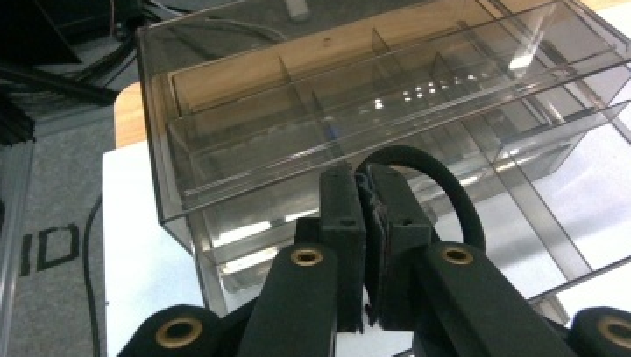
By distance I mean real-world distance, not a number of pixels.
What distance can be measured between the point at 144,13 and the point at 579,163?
141.5cm

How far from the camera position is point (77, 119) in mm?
1169

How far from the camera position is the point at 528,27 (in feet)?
0.749

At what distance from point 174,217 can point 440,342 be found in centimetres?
11.7

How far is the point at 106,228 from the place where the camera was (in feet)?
0.886

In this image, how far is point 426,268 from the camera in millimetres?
72

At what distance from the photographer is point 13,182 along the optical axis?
1072 millimetres

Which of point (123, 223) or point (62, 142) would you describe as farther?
point (62, 142)

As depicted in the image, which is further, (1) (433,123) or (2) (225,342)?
(1) (433,123)

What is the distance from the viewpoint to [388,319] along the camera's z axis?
83mm

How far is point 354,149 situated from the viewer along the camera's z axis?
0.164 meters

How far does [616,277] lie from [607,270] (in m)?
0.113

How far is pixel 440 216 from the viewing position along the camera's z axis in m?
0.246

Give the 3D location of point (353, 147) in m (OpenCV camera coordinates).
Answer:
(0.016, -0.013, 0.165)

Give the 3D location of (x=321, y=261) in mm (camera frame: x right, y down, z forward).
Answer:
(1, 16, 73)

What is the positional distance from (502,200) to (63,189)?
1138 millimetres

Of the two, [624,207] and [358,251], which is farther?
[624,207]

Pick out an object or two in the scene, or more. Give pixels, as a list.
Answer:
- clear divided organizer (241, 79)
